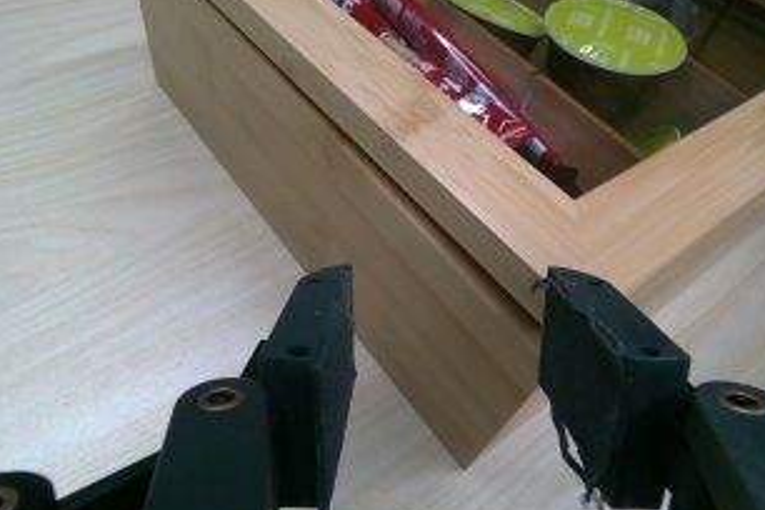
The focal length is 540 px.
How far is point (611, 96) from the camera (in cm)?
20.7
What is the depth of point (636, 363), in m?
0.070
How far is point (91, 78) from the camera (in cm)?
25.8
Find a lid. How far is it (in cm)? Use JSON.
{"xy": [608, 31], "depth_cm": 19.9}
